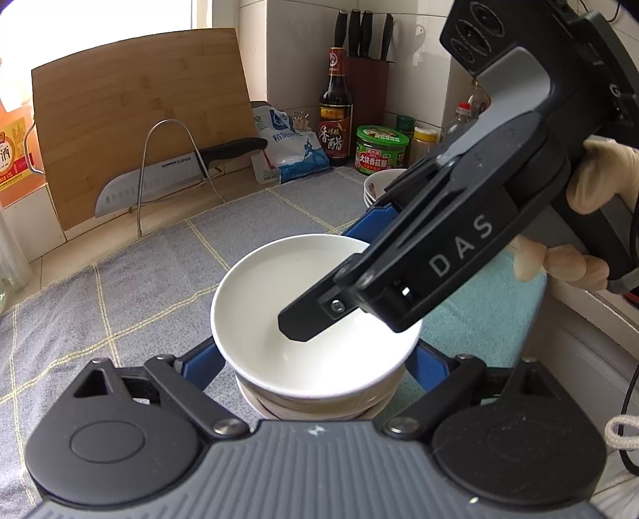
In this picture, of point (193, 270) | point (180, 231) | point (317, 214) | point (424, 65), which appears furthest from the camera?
point (424, 65)

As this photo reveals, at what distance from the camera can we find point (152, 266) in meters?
0.33

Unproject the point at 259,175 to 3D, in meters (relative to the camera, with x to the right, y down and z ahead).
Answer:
(-0.102, -0.168, 0.513)

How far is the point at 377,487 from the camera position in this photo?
0.134 ft

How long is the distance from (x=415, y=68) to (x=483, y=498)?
2.224 feet

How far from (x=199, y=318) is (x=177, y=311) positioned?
2.7 cm

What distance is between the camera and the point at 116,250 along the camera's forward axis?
1.156 feet

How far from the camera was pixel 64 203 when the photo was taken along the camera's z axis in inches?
11.28

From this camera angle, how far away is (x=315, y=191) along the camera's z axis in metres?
0.48

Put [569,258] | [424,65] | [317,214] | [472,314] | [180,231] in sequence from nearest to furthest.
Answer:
[569,258]
[472,314]
[180,231]
[317,214]
[424,65]

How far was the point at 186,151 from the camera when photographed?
1.285 feet

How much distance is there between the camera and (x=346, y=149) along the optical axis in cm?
56.3

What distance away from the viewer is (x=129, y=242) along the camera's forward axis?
14.43 inches

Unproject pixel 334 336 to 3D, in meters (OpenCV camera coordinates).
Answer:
(0.011, 0.040, 0.175)

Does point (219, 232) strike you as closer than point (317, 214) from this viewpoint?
Yes

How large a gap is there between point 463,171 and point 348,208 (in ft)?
1.21

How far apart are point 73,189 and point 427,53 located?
2.186 feet

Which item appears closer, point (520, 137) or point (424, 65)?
point (520, 137)

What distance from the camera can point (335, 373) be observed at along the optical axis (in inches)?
5.95

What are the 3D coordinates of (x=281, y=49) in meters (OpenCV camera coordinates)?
(-0.067, -0.431, 0.467)

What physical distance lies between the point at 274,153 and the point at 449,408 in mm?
505

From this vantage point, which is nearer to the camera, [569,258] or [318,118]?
[569,258]

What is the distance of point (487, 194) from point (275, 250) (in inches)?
5.71
